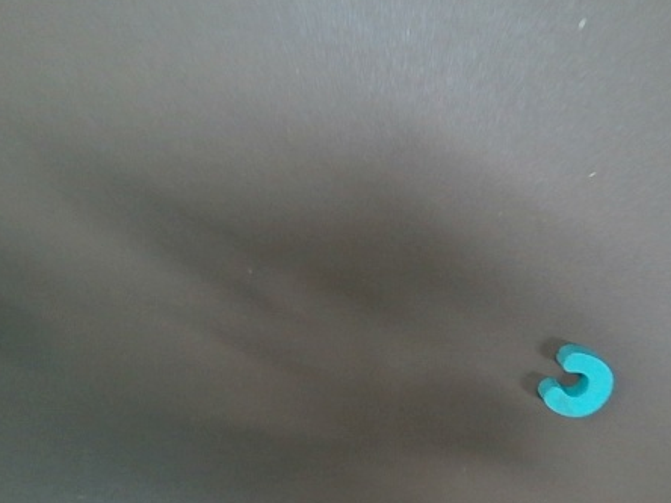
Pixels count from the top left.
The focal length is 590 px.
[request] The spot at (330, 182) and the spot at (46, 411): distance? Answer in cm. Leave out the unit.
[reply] 13.6
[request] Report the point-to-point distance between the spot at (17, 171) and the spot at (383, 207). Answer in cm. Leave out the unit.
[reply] 11.9
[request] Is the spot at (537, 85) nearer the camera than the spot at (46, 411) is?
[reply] yes
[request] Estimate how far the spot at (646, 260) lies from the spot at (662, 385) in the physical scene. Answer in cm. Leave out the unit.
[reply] 4.8
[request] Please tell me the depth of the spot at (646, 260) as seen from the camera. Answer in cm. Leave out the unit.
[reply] 18.8
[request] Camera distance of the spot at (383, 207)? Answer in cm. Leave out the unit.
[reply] 19.2
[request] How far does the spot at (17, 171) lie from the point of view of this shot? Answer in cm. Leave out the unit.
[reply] 20.0
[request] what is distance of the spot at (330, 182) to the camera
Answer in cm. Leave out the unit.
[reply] 19.2
